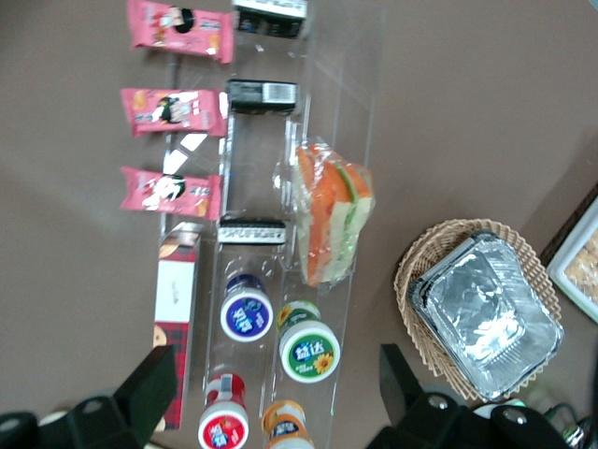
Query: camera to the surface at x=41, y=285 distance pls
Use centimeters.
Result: Approximately 50.2 centimeters.
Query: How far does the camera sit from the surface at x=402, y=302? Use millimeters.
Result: The camera is 530 millimeters from the surface at x=402, y=302.
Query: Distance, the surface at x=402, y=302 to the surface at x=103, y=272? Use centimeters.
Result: About 43.5 centimeters apart.
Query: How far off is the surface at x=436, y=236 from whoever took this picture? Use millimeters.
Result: Maybe 519 millimeters.
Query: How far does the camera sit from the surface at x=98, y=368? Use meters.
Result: About 0.531 meters.
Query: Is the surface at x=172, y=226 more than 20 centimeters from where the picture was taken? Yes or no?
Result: Yes
